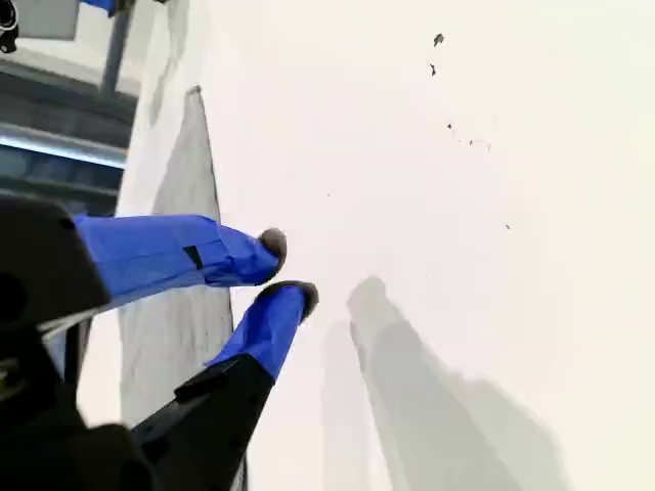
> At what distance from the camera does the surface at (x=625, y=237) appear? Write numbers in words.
Nine centimetres
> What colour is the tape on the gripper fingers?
The tape on the gripper fingers is blue.
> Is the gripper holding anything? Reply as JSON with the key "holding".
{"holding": false}
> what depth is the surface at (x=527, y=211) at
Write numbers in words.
Eleven centimetres
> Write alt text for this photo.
A robot gripper with two taped fingers reaches over a pale, mostly bare surface with a few dark specks.
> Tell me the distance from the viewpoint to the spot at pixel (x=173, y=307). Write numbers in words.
Thirty-six centimetres
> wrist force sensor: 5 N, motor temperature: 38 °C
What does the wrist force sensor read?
5 N
